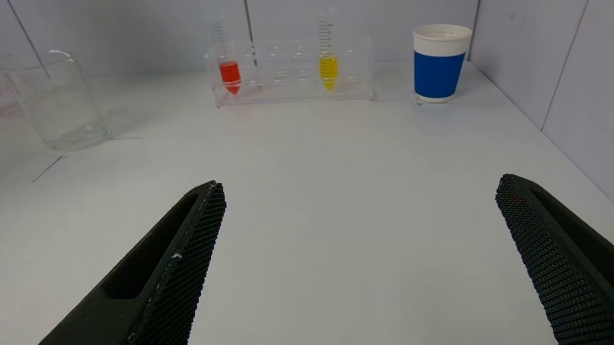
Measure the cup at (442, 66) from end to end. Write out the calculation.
Actual size ≈ 10.9 cm
Opposite edges: (442, 24), (442, 102)
Size in pixels = 102 - 24 = 78 px
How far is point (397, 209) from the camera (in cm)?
33.4
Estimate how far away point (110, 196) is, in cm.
36.8
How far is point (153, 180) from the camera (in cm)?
39.0
